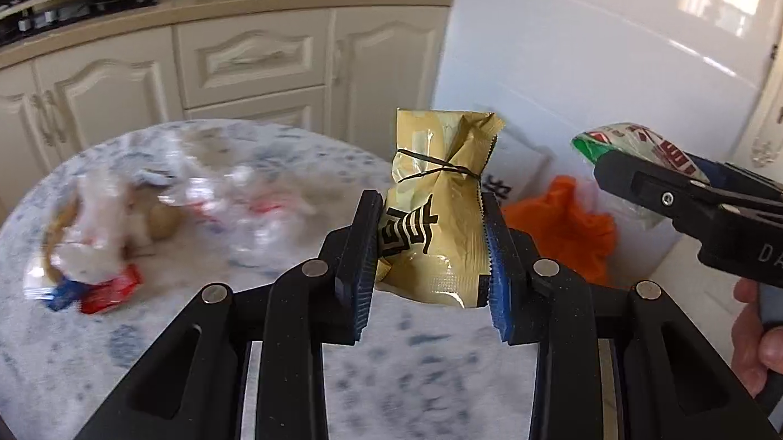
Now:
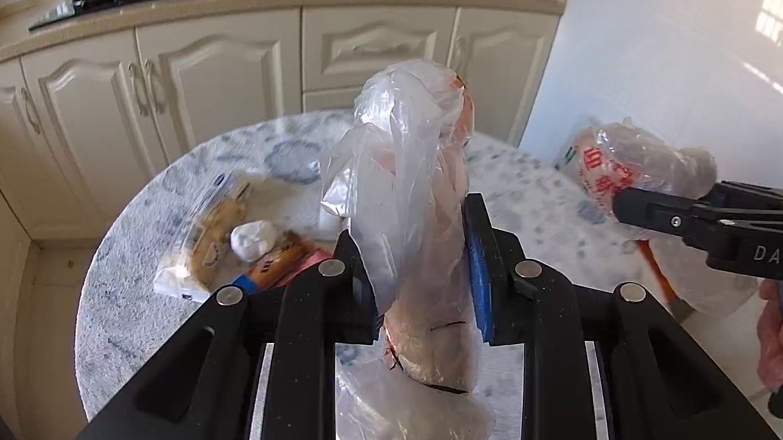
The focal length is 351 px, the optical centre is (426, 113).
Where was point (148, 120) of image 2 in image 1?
[52, 149]
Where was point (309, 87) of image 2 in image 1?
[191, 104]
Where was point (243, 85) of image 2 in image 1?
[130, 107]
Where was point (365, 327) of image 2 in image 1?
on the gripper
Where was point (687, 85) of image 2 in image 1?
[587, 60]
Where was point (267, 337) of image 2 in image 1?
on the gripper
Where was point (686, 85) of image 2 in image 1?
[586, 60]
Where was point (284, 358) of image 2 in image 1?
on the gripper
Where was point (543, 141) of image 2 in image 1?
hidden
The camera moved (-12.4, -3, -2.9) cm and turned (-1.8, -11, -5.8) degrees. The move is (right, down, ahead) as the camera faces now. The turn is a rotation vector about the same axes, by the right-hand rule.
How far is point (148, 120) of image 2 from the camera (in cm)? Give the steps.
Match in image 1: (52, 149)
Lens distortion: too large to triangulate
Depth by eye ≈ 66.7 cm
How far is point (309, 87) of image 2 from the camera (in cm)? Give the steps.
Match in image 1: (191, 104)
Lens distortion: too large to triangulate
Depth by eye ≈ 82.9 cm
